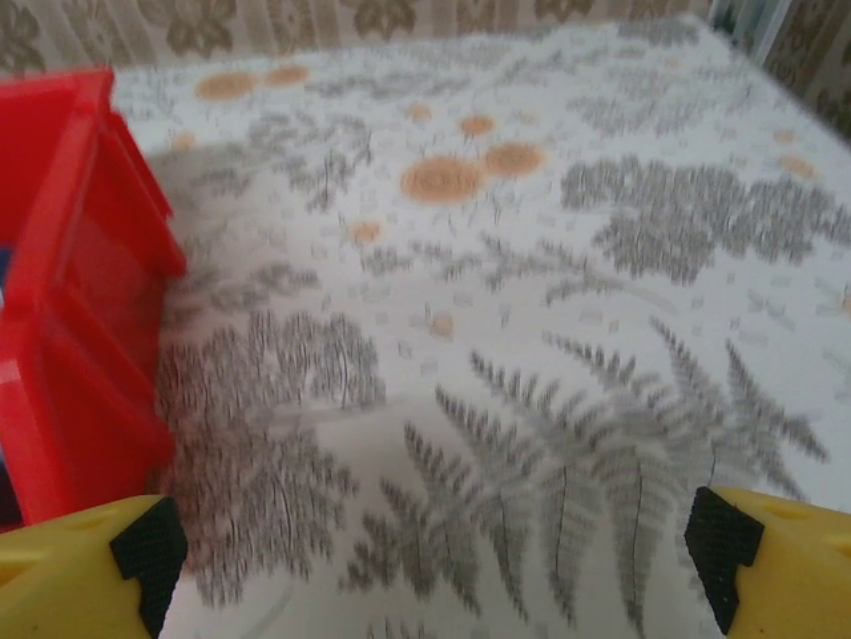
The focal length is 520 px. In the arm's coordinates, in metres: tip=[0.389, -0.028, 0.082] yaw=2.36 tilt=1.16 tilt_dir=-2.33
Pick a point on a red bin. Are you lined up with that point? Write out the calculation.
Red bin: at (99, 233)
Going straight down, the gripper lands at: (447, 606)
Gap right in the image ≈ -0.106 m
Gap up in the image ≈ 0.094 m
Image right, in the arm's axes = (cos(yaw), sin(yaw)) = (cos(2.36), sin(2.36)) = (-0.710, 0.704)
Image up, in the arm's axes = (-sin(yaw), cos(yaw)) = (-0.704, -0.710)
Move = gap right × image right + gap up × image up = -0.106 × (-0.710, 0.704) + 0.094 × (-0.704, -0.710) = (0.009, -0.141) m
Target = tip + move = (0.389, -0.028) + (0.009, -0.141) = (0.398, -0.169) m
Length of the move = √(0.009² + (-0.141)²) = 0.141 m
Lined up (within 0.02 m)? 0.141 ≥ 0.02, so no
